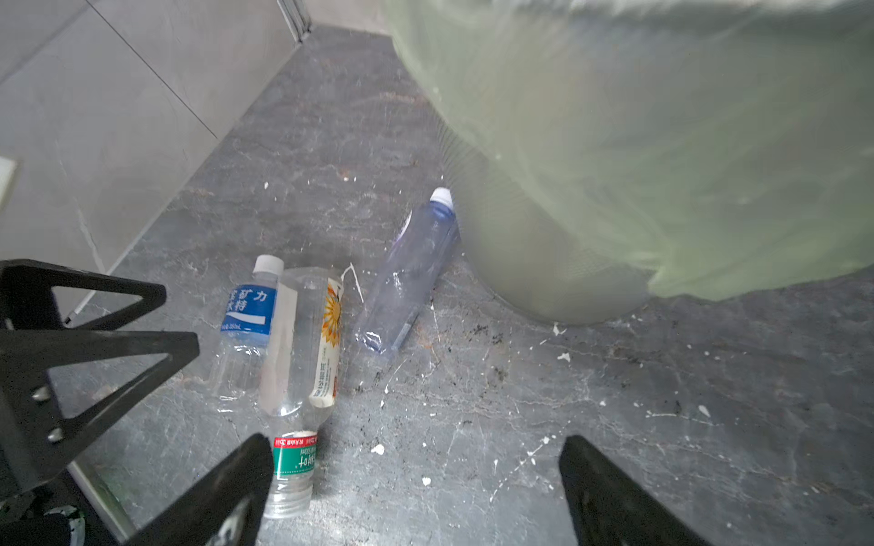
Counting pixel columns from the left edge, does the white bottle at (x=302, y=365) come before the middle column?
yes

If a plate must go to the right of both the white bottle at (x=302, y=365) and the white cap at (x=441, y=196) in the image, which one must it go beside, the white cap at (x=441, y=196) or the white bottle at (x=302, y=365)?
the white cap

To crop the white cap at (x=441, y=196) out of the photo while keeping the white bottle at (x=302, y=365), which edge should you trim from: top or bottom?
top

